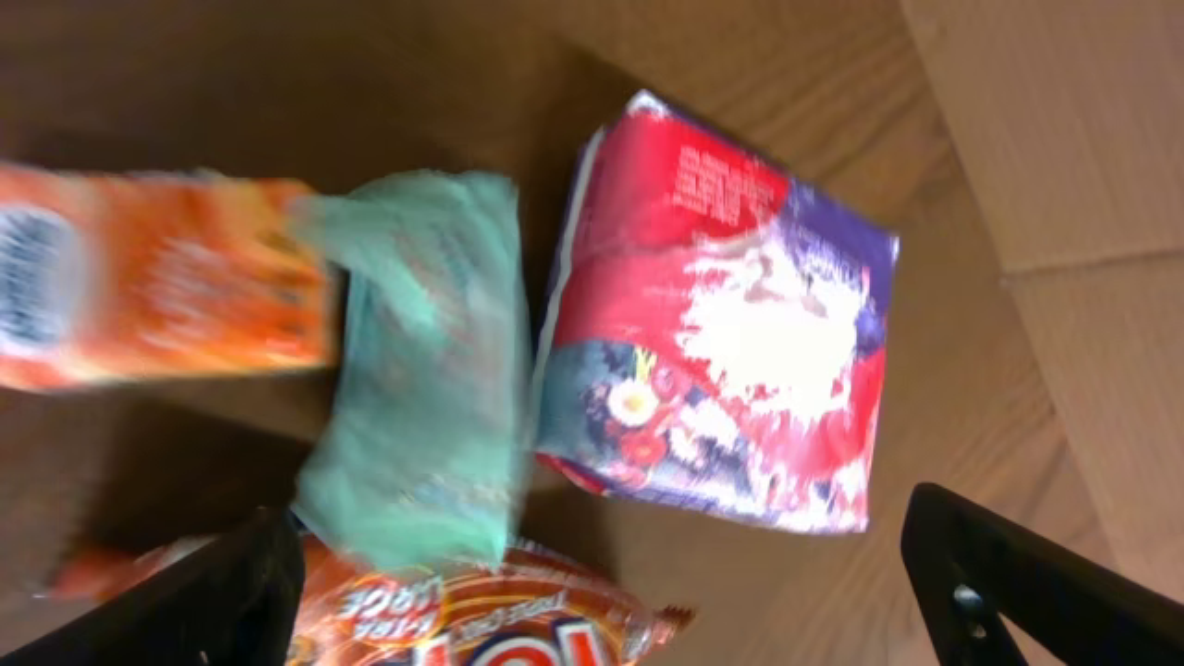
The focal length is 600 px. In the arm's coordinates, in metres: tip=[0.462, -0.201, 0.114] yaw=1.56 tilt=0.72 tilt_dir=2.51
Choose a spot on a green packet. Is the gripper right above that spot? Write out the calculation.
Green packet: pixel (413, 468)
Spot straight below the gripper: (455, 492)
Error right in the picture ≈ -0.011 m
Error up in the picture ≈ 0.007 m
Picture right, in the arm's axes = (cos(yaw), sin(yaw)) = (cos(1.56), sin(1.56)) = (0.011, 1.000)
Picture up, in the arm's axes = (-sin(yaw), cos(yaw)) = (-1.000, 0.011)
Move = error right * picture right + error up * picture up = -0.011 * (0.011, 1.000) + 0.007 * (-1.000, 0.011) = (-0.007, -0.011) m
Target = tip + move = (0.462, -0.201) + (-0.007, -0.011) = (0.455, -0.212) m
Distance to move = sqrt((-0.007)^2 + (-0.011)^2) = 0.013 m
Lined up (within 0.02 m)? 0.013 < 0.02, so yes
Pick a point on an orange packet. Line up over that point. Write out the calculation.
Orange packet: pixel (161, 283)
Spot straight below the gripper: (455, 492)
Error right in the picture ≈ -0.074 m
Error up in the picture ≈ 0.053 m
Picture right, in the arm's axes = (cos(yaw), sin(yaw)) = (cos(1.56), sin(1.56)) = (0.011, 1.000)
Picture up, in the arm's axes = (-sin(yaw), cos(yaw)) = (-1.000, 0.011)
Move = error right * picture right + error up * picture up = -0.074 * (0.011, 1.000) + 0.053 * (-1.000, 0.011) = (-0.054, -0.073) m
Target = tip + move = (0.462, -0.201) + (-0.054, -0.073) = (0.408, -0.274) m
Distance to move = sqrt((-0.054)^2 + (-0.073)^2) = 0.091 m
Lined up before the move (within 0.02 m)? 0.091 >= 0.02, so no
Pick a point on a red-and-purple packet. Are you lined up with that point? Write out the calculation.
Red-and-purple packet: pixel (709, 372)
Spot straight below the gripper: (455, 492)
Error right in the picture ≈ 0.075 m
Error up in the picture ≈ 0.035 m
Picture right, in the arm's axes = (cos(yaw), sin(yaw)) = (cos(1.56), sin(1.56)) = (0.011, 1.000)
Picture up, in the arm's axes = (-sin(yaw), cos(yaw)) = (-1.000, 0.011)
Move = error right * picture right + error up * picture up = 0.075 * (0.011, 1.000) + 0.035 * (-1.000, 0.011) = (-0.034, 0.075) m
Target = tip + move = (0.462, -0.201) + (-0.034, 0.075) = (0.428, -0.126) m
Distance to move = sqrt((-0.034)^2 + 0.075^2) = 0.082 m
Lined up (within 0.02 m)? 0.082 >= 0.02, so no
